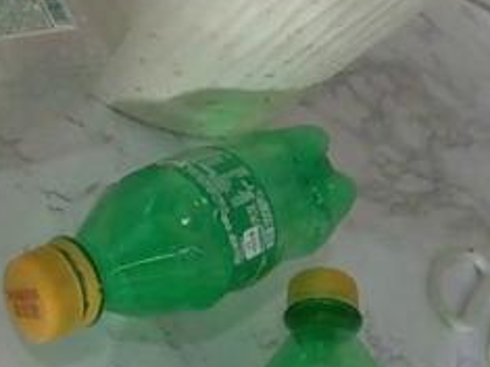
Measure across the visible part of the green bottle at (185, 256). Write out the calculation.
Actual size ≈ 5.5 cm
Endpoints: (150, 165), (205, 307)
Apparent size = √((205 - 150)² + (307 - 165)²) = 152 px
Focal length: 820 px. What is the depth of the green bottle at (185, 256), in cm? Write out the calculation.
Depth = focal length × actual size / apparent size = 820 × 5.5 / 152 = 29.7 cm
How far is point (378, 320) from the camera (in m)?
0.41
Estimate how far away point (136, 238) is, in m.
0.28
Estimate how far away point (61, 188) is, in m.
0.34
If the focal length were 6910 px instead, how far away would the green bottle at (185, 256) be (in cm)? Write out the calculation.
Depth = focal length × actual size / apparent size = 6910 × 5.5 / 152 = 250.0 cm
